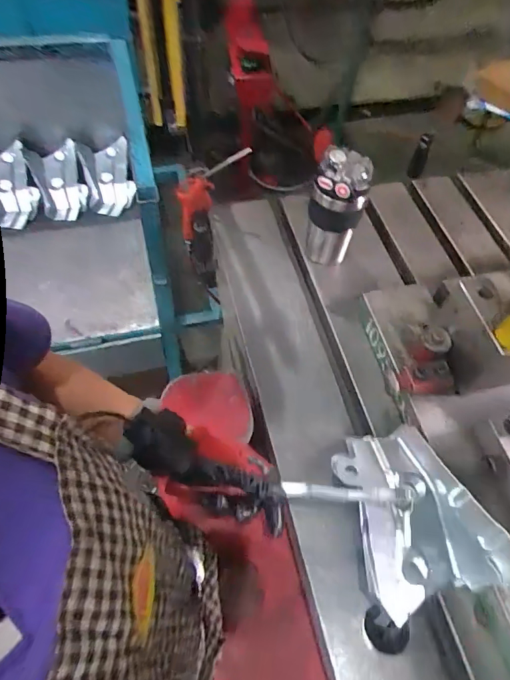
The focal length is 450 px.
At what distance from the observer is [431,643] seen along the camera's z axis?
1.546 ft

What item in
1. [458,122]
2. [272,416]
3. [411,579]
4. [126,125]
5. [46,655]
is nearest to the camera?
[46,655]

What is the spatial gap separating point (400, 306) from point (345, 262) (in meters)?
0.141

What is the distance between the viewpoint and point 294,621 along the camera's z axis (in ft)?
1.752

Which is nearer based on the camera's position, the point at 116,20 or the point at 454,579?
the point at 454,579

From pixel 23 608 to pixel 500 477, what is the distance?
496mm

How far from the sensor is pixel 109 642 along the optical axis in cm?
22.8

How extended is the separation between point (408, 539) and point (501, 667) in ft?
0.470

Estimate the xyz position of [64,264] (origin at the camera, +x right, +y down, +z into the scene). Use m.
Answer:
(-0.497, -0.198, 1.170)

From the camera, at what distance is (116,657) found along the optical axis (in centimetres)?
22.9

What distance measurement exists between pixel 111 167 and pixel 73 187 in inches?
4.46

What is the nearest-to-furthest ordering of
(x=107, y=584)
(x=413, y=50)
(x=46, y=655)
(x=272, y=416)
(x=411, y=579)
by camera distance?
(x=46, y=655), (x=107, y=584), (x=411, y=579), (x=272, y=416), (x=413, y=50)

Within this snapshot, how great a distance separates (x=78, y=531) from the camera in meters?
0.229

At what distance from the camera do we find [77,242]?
46.82 inches

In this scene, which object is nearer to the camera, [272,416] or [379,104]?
[272,416]

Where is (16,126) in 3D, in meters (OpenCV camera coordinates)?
(-0.598, -0.535, 1.121)

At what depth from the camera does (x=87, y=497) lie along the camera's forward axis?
248 mm

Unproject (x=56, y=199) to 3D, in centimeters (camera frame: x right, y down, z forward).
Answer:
(-51.9, -36.6, 116.9)

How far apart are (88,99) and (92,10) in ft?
1.008

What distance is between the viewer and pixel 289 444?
61.8 cm

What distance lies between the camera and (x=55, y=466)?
0.795ft

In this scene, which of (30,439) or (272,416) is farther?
(272,416)

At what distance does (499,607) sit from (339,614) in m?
0.164
